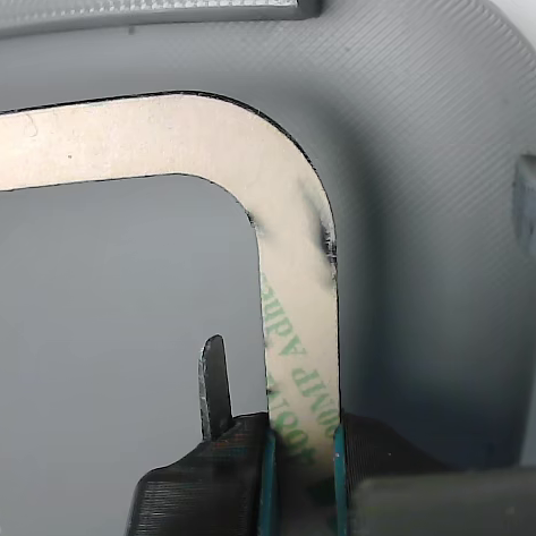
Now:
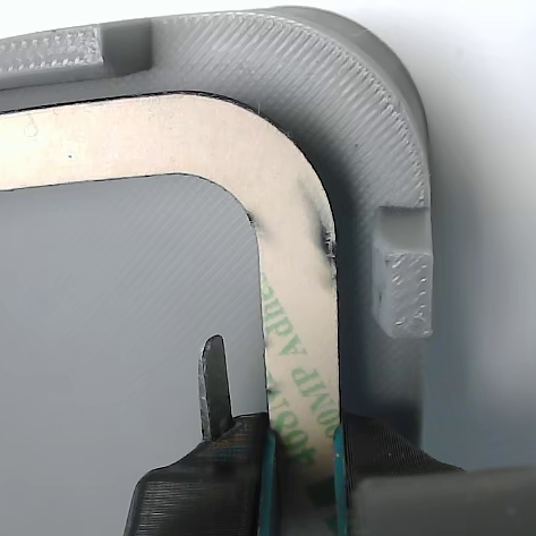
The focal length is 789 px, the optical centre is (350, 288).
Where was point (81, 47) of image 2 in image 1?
out of view
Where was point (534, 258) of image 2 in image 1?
out of view
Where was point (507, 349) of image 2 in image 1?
out of view
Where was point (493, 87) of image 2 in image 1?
out of view
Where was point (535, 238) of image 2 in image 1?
out of view
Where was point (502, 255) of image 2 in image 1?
out of view
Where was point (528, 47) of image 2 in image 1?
out of view
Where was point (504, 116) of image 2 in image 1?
out of view
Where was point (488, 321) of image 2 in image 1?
out of view
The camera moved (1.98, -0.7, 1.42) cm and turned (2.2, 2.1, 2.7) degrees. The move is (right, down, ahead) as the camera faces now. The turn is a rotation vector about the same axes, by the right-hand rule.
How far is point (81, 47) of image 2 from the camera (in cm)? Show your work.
In image 1: out of view, so can't triangulate
Depth ≈ 9.5 cm
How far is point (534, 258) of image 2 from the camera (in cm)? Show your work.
In image 1: out of view, so can't triangulate
Depth ≈ 17.3 cm
